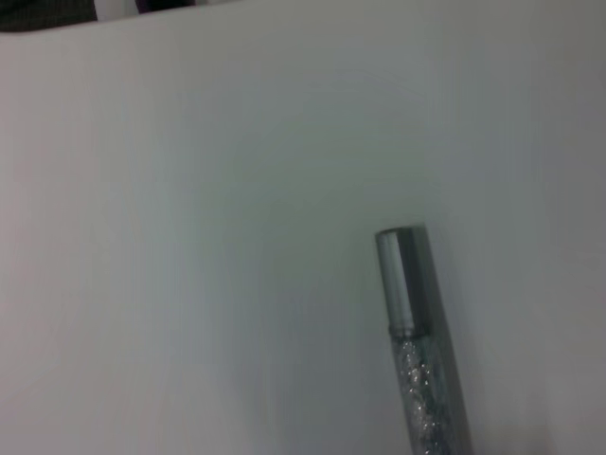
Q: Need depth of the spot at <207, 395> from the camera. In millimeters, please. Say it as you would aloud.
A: One hundred seventy-nine millimetres.
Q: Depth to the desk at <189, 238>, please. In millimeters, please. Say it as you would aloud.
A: One hundred seventy-seven millimetres.
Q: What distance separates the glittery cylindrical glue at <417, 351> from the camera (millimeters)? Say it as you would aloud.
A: One hundred seventy-four millimetres.
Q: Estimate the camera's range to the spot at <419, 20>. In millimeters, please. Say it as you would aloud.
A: One hundred eighty millimetres.
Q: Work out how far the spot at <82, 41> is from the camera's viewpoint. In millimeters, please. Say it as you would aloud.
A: One hundred seventy-two millimetres.
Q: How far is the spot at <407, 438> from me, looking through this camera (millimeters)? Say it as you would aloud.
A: One hundred eighty-three millimetres.
